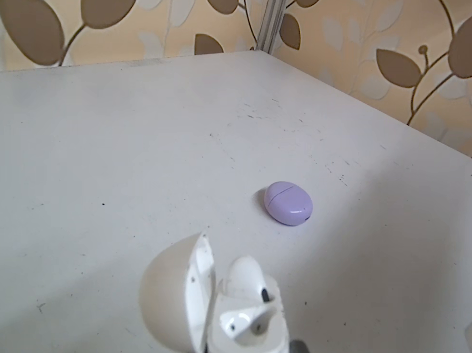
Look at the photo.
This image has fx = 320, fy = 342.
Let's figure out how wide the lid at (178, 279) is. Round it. 2 cm.
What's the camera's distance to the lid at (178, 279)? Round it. 9 cm.
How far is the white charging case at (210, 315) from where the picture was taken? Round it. 9 cm.
